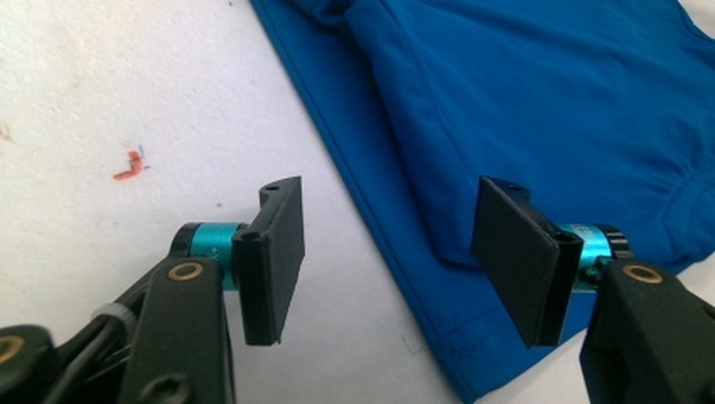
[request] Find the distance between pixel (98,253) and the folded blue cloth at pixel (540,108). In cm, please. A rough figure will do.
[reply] 18 cm
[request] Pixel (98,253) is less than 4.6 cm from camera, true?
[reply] No
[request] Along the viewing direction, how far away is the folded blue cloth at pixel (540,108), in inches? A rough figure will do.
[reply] 7 in
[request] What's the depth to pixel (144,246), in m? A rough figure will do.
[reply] 0.11 m
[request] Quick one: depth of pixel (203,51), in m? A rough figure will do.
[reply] 0.15 m
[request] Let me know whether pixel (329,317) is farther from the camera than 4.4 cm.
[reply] Yes
